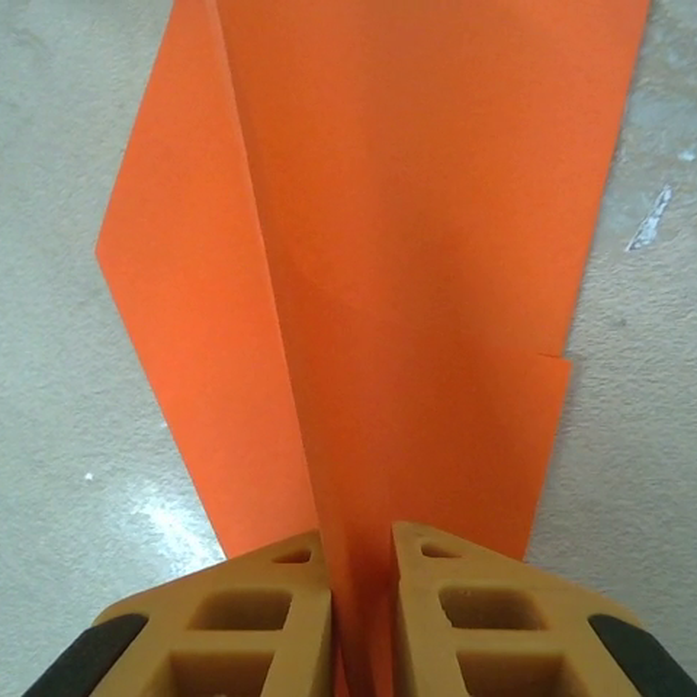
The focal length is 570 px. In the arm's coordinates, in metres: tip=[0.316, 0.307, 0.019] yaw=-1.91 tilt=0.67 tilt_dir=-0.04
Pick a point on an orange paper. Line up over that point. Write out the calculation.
Orange paper: pixel (372, 174)
Going straight down, the gripper lands at: (368, 551)
Error right in the picture ≈ 0.001 m
Error up in the picture ≈ 0.066 m
Picture right, in the arm's axes = (cos(yaw), sin(yaw)) = (cos(-1.91), sin(-1.91)) = (-0.333, -0.943)
Picture up, in the arm's axes = (-sin(yaw), cos(yaw)) = (0.943, -0.333)
Move = error right * picture right + error up * picture up = 0.001 * (-0.333, -0.943) + 0.066 * (0.943, -0.333) = (0.062, -0.023) m
Goal = tip + move = (0.316, 0.307) + (0.062, -0.023) = (0.378, 0.284) m
Distance to move = sqrt(0.062^2 + (-0.023)^2) = 0.066 m
Already lined up (within 0.02 m)? 0.066 >= 0.02, so no
